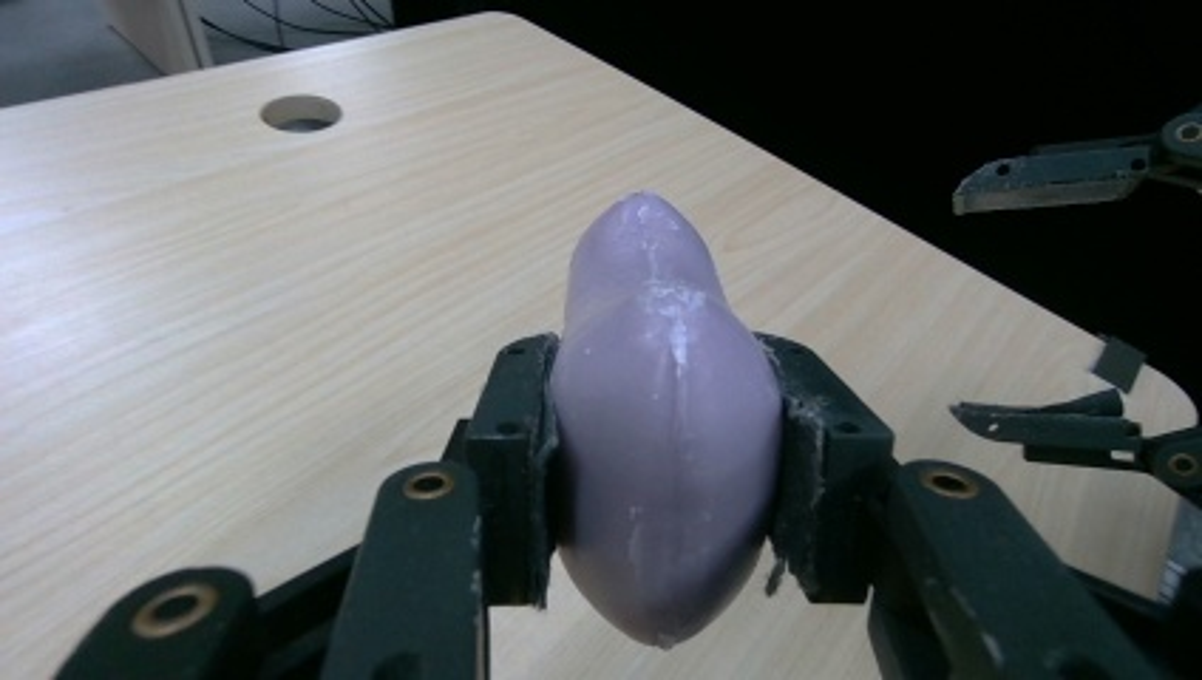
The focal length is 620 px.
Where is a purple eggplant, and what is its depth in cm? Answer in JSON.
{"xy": [664, 389], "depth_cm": 7.3}
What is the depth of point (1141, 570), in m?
0.27
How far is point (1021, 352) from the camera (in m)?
0.36
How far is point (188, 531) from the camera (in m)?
0.21
